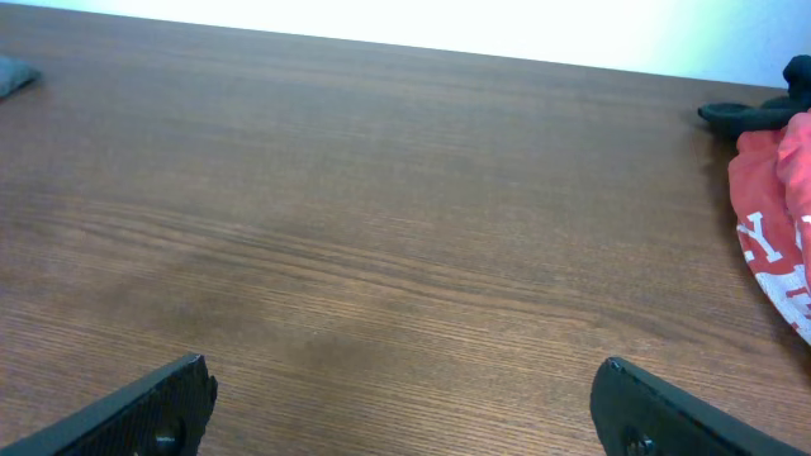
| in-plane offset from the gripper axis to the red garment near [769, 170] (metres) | right by 0.299, down by 0.025 |
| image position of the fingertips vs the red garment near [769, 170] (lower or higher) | lower |
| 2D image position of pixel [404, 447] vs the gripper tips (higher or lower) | lower |
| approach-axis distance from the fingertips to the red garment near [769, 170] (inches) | 9.9 |
